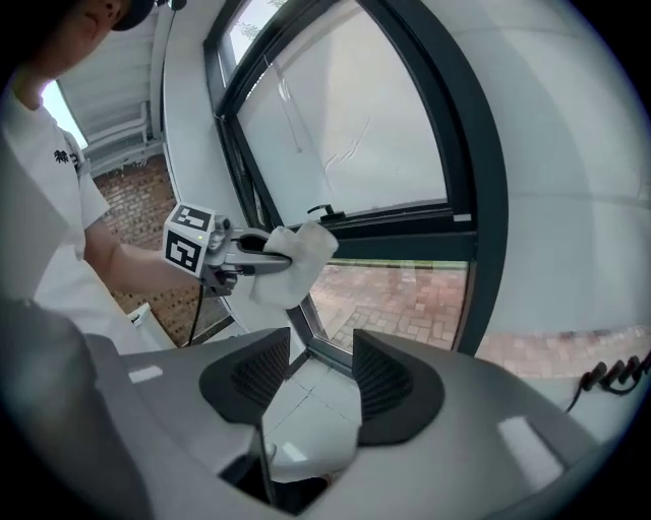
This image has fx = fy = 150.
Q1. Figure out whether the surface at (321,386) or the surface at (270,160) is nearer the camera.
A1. The surface at (270,160)

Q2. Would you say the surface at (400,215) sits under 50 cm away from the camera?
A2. Yes

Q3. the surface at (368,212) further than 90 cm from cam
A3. No

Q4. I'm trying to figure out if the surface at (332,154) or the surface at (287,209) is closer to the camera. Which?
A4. The surface at (332,154)

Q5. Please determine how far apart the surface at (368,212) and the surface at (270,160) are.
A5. Roughly 53.8 cm

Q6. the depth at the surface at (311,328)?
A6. Roughly 105.2 cm

